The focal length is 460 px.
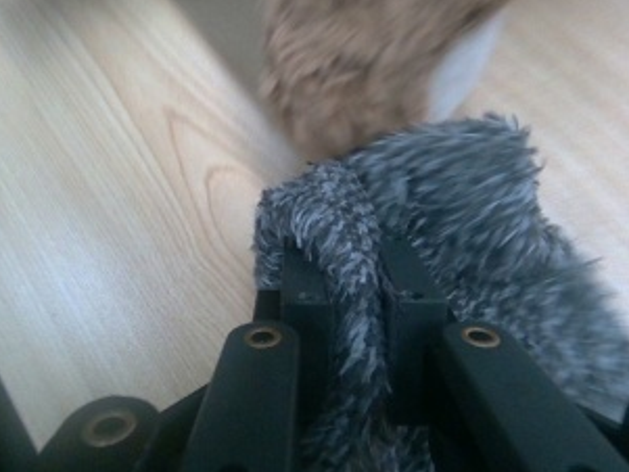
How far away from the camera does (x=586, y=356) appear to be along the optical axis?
106 millimetres

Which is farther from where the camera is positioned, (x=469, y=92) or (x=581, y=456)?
(x=469, y=92)

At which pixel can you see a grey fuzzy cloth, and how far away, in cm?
[456, 207], 11.1 cm

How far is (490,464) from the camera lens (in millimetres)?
53

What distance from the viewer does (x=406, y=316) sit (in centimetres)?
7.7

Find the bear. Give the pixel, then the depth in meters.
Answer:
(362,59), 0.123 meters

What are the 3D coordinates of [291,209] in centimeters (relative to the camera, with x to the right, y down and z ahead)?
(-0.5, -0.6, 9.9)

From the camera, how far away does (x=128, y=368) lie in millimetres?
145

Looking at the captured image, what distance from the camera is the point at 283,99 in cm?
14.2

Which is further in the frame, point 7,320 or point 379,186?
point 7,320

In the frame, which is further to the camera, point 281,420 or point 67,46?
point 67,46

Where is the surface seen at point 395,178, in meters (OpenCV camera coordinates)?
(0.020, -0.014, 0.110)

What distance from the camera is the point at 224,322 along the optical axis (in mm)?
147

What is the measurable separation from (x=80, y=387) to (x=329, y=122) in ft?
0.382

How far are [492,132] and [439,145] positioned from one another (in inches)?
0.50

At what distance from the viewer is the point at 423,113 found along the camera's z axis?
0.131 meters

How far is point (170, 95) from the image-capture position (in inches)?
6.74

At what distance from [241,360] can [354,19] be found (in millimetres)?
95
